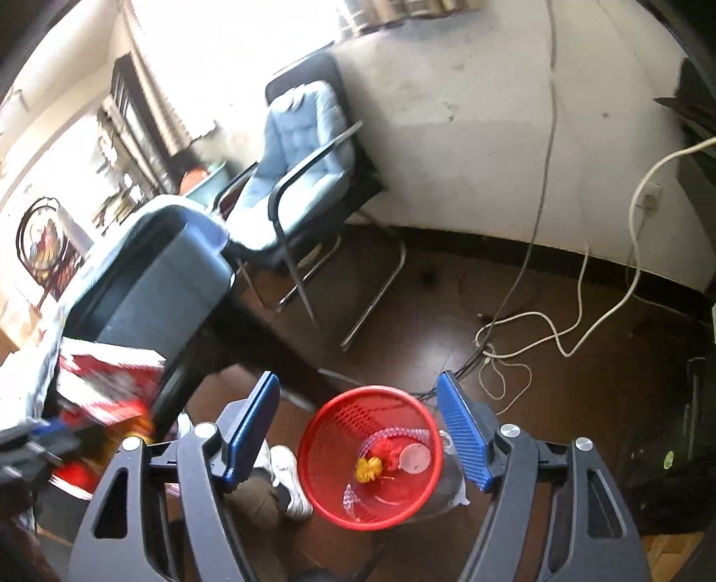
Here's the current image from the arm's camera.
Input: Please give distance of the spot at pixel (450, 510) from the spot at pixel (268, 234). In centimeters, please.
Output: approx. 88.0 cm
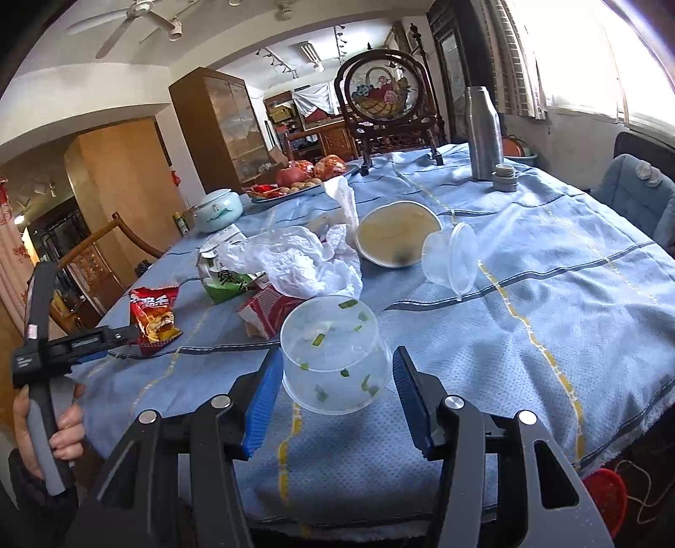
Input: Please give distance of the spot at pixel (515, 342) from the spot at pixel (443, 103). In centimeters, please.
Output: approx. 250.4 cm
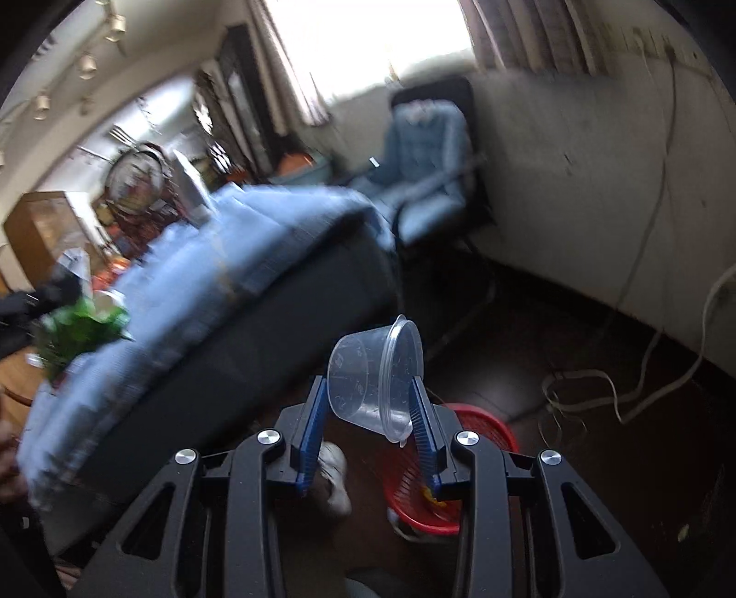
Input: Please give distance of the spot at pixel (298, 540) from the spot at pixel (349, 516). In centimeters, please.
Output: approx. 19.2 cm
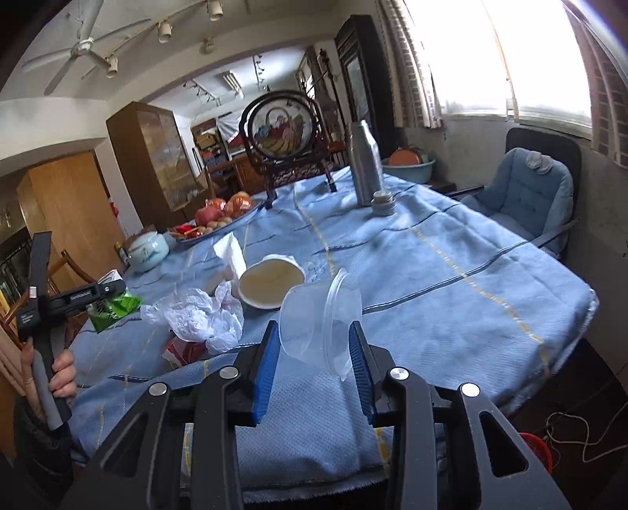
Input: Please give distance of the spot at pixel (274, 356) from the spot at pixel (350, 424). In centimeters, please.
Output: approx. 9.2 cm
